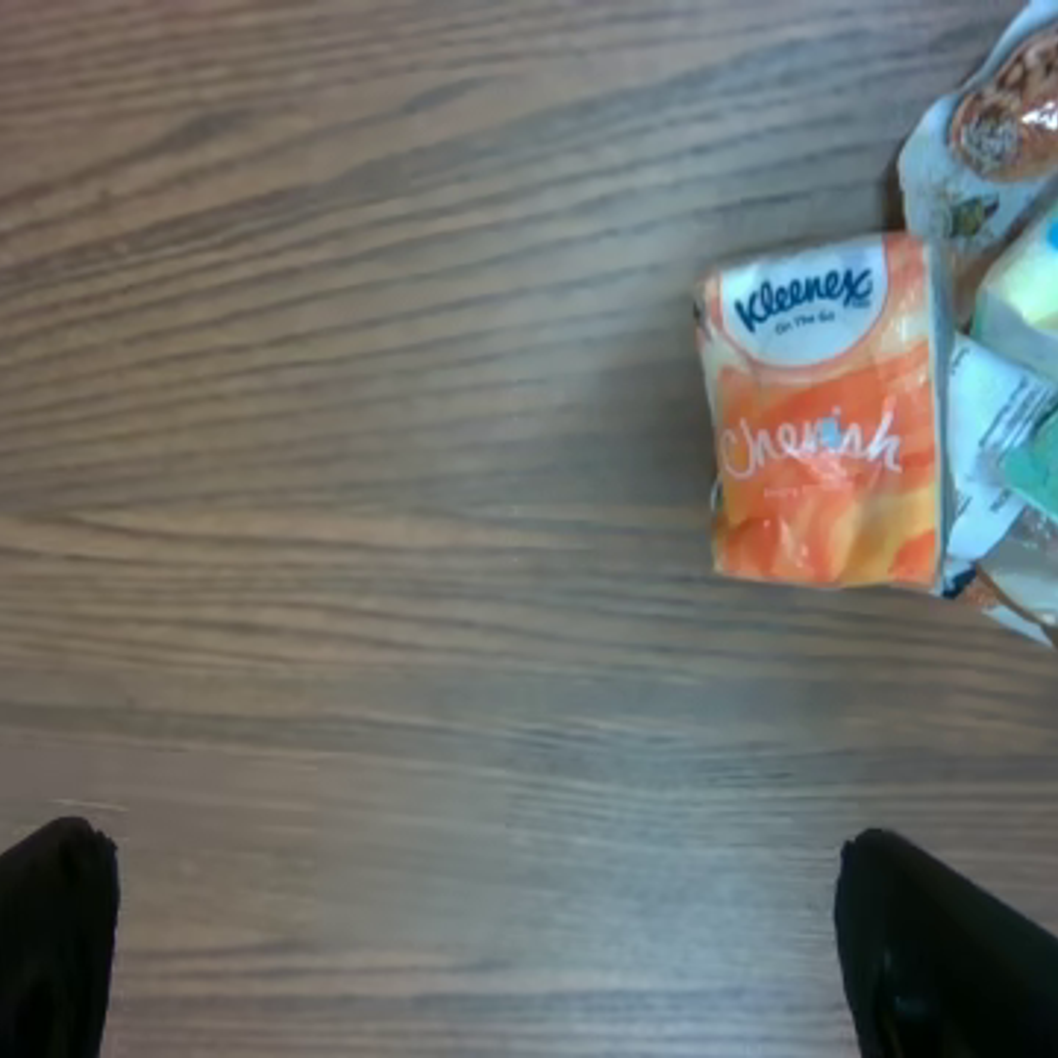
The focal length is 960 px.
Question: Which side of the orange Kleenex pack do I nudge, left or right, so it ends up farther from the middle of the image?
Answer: left

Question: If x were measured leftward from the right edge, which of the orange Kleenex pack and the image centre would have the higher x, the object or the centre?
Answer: the centre

